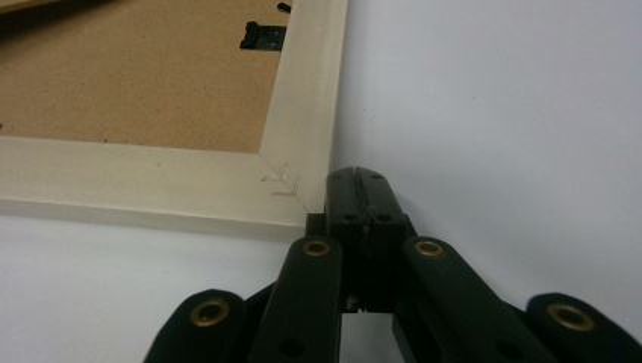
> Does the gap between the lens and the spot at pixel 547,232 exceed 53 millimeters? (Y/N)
Y
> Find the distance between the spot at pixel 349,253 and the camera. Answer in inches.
It's 3.0 inches away.
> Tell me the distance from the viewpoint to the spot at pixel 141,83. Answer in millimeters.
Roughly 154 millimeters from the viewpoint.
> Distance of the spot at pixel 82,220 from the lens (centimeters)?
Close to 10.5 centimeters.
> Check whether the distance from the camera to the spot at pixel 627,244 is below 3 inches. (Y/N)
N
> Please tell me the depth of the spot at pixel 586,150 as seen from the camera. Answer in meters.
Its depth is about 0.122 meters.
